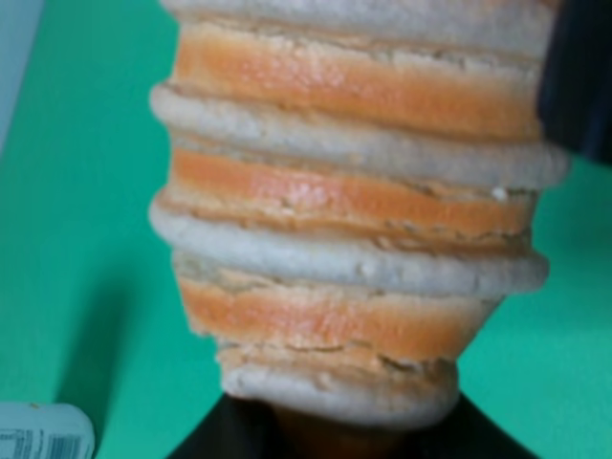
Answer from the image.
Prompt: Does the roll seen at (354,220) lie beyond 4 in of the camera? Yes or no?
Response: No.

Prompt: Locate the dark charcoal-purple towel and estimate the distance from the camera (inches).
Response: Not found.

